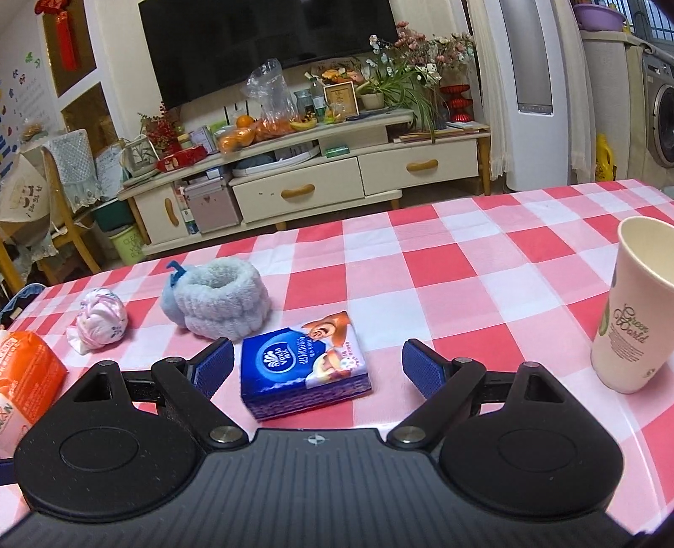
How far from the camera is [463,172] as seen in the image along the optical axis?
1189 millimetres

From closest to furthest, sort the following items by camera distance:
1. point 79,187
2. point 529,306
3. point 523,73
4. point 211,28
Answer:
point 529,306 → point 523,73 → point 211,28 → point 79,187

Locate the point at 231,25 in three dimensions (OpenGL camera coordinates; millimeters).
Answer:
(-416, 1097, -1057)

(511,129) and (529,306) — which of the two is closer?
(529,306)

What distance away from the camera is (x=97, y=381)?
2.77 inches

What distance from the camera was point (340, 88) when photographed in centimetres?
116.4

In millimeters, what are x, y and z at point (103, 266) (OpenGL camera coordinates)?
(-1407, 15, -1649)

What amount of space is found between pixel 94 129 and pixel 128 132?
279 millimetres

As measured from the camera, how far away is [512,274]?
0.700 feet

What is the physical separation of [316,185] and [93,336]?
1088 millimetres

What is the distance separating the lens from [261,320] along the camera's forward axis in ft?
0.755

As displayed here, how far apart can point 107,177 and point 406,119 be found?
1566 mm

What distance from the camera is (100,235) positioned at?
5.207 feet

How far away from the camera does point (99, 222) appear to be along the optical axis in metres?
1.382

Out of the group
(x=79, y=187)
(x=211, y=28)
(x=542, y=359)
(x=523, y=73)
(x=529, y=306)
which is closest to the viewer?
(x=542, y=359)

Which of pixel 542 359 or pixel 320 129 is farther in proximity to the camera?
pixel 320 129

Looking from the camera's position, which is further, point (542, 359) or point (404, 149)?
point (404, 149)

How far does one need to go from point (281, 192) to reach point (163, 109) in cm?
80.4

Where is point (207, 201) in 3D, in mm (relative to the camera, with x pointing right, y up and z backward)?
(-494, 287, -1260)

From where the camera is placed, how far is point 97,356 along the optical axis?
243mm

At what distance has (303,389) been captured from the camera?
0.151 m

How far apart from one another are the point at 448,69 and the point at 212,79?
109.1 centimetres

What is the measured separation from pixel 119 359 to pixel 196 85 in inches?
56.06
